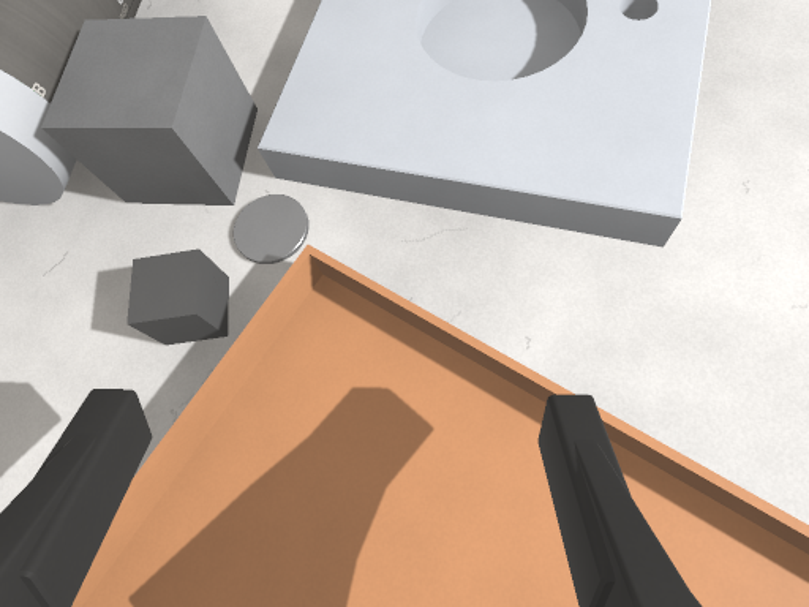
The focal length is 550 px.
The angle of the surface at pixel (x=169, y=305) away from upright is 90°.
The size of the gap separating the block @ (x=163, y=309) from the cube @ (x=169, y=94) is 2.4 centimeters.
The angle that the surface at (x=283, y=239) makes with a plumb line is 90°.
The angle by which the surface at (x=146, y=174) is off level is 90°.
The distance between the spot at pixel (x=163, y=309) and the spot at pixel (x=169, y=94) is 5.4 centimeters.
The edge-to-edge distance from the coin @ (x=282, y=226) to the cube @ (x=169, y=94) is 0.5 centimeters.
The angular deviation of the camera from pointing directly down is 23°.
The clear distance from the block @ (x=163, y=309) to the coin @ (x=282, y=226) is 0.7 centimeters.
